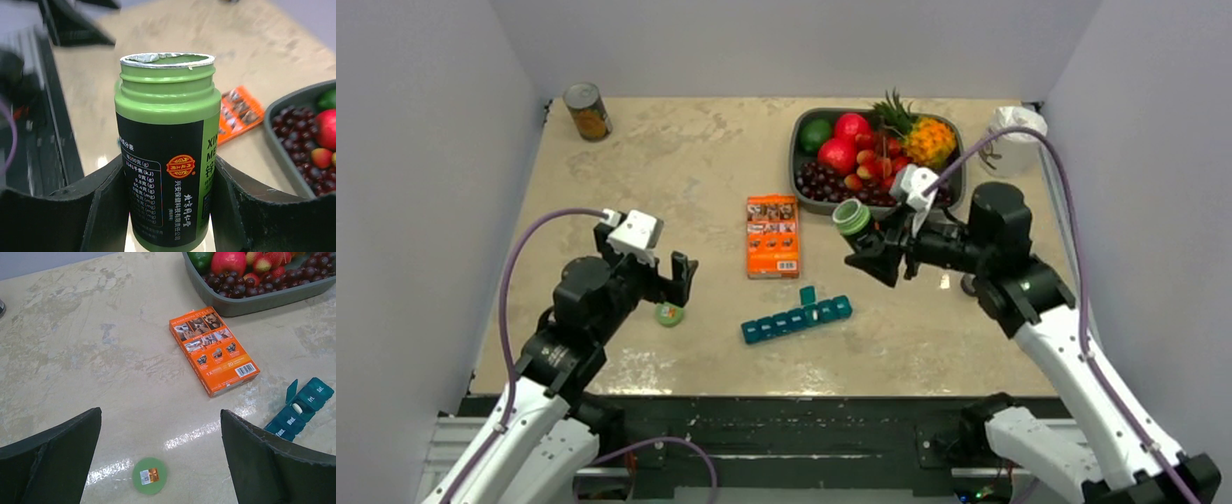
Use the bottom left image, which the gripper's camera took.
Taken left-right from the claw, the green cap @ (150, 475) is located 0.9 in left.
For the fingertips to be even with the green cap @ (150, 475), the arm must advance 0.5 in.
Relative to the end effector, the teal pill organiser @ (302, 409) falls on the right.
